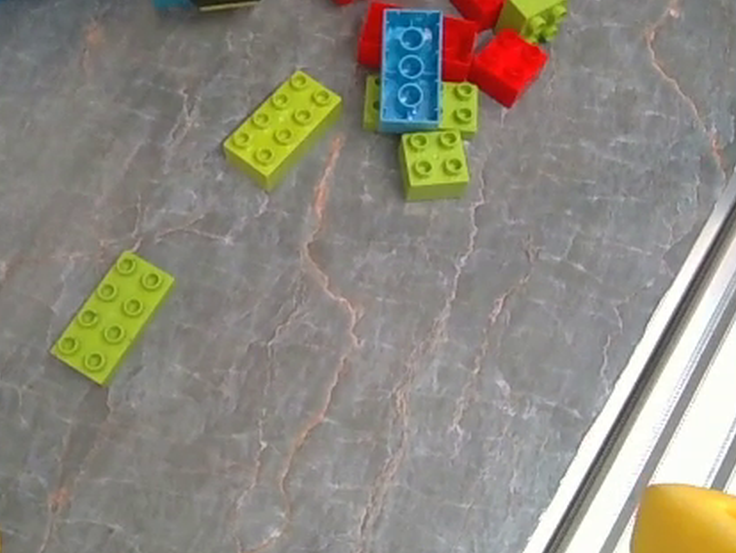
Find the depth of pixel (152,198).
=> 37.4 cm
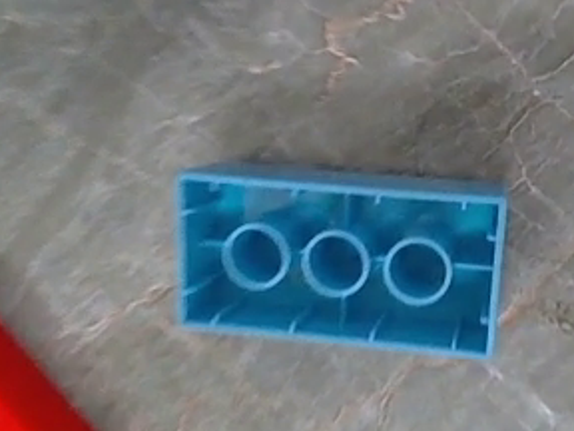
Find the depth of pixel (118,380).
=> 19.6 cm
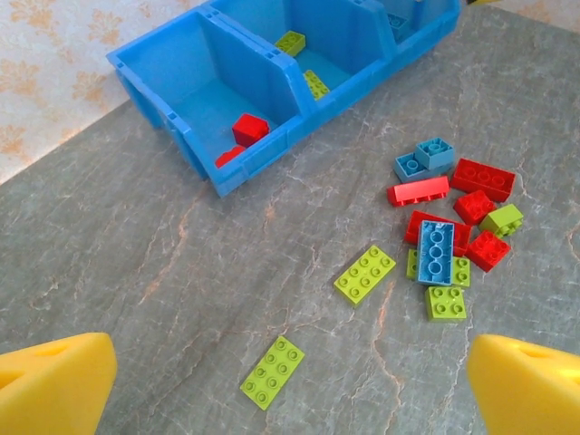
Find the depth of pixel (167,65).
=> 52.7 cm
